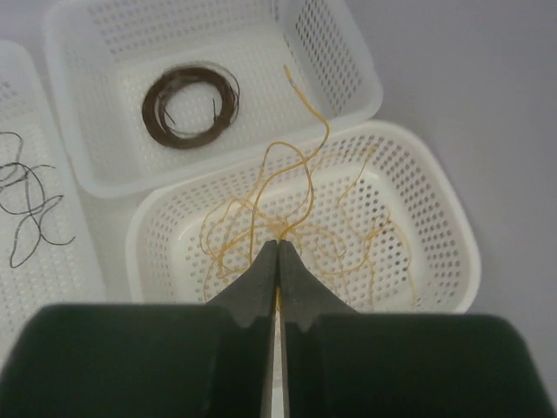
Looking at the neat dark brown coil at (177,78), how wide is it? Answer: About 5.3 inches.
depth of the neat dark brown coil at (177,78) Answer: About 19.0 inches.
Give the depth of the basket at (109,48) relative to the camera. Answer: About 18.2 inches.
